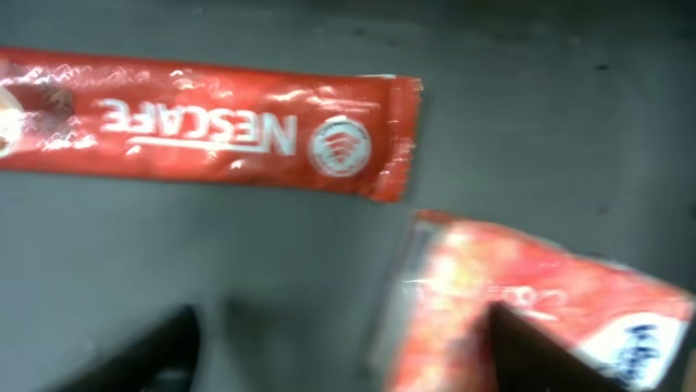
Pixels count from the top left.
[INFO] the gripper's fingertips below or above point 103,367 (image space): Above.
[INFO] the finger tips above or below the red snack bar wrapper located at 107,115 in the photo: Below.
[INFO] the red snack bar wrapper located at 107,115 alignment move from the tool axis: Left by 6.1 cm; up by 5.1 cm.
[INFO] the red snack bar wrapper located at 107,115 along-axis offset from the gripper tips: 1.9 cm.
